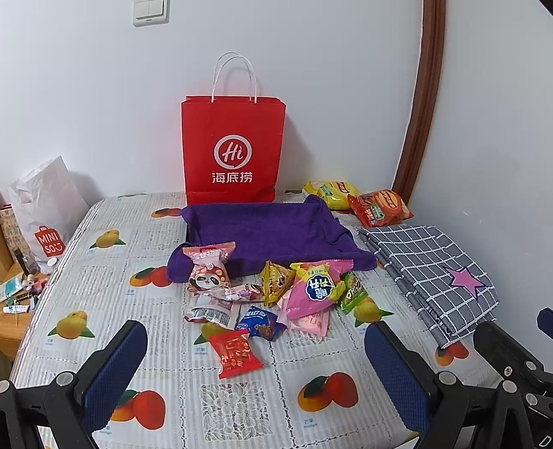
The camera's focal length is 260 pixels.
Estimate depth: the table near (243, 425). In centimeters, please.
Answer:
23.1
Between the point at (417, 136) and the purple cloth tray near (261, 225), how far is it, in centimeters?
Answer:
61.4
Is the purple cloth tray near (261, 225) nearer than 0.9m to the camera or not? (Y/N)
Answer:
Y
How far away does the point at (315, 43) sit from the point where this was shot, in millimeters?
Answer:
568
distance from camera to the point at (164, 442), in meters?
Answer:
0.192
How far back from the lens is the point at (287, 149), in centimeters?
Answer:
73.0
